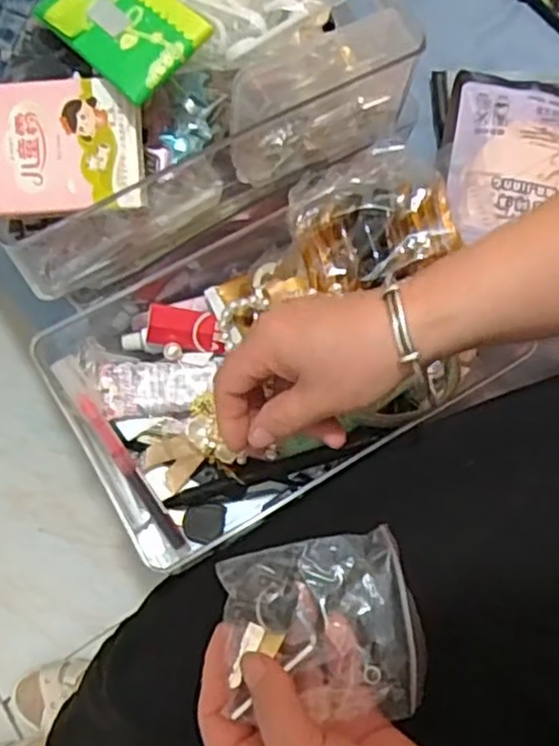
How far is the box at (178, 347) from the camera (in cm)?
43.7
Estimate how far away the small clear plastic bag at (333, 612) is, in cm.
34.2
